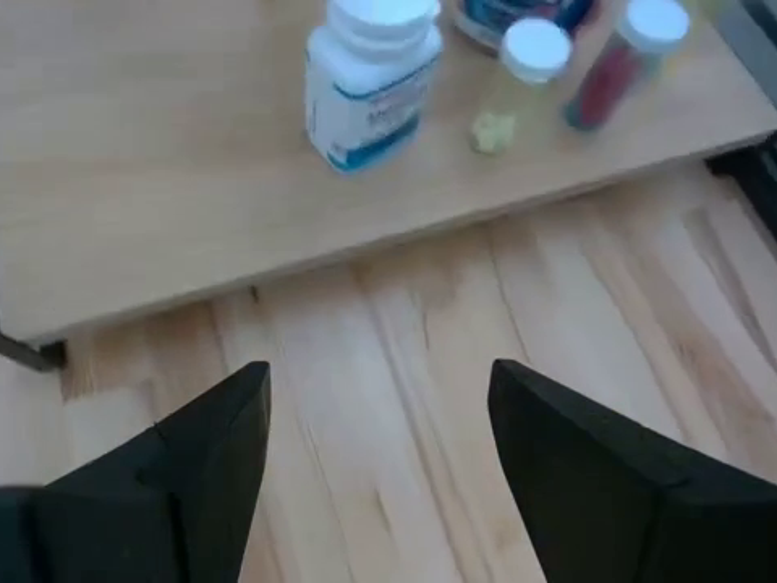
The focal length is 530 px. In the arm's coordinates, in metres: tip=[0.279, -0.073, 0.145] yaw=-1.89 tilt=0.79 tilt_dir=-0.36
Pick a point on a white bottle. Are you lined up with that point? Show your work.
White bottle: at (376, 46)
Going straight down, the gripper lands at: (347, 466)
Error right in the image ≈ 0.004 m
Error up in the image ≈ 0.129 m
Image right, in the arm's axes = (cos(yaw), sin(yaw)) = (cos(-1.89), sin(-1.89)) = (-0.314, -0.949)
Image up, in the arm's axes = (-sin(yaw), cos(yaw)) = (0.949, -0.314)
Move = error right * image right + error up * image up = 0.004 * (-0.314, -0.949) + 0.129 * (0.949, -0.314) = (0.121, -0.044) m
New position = tip + move = (0.279, -0.073) + (0.121, -0.044) = (0.400, -0.117) m
Distance to move = sqrt(0.121^2 + (-0.044)^2) = 0.129 m
Lined up (within 0.02 m)? 0.129 >= 0.02, so no
